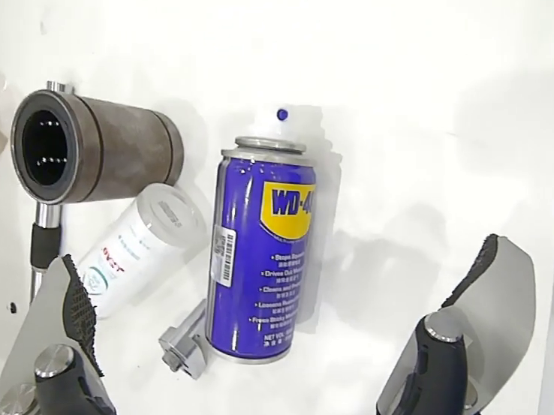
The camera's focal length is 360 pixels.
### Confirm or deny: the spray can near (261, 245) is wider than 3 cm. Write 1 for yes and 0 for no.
1

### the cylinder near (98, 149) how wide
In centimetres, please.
approximately 4.8 cm

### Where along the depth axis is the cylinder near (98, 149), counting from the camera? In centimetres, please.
approximately 15.8 cm

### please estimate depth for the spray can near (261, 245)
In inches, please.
approximately 6.0 in

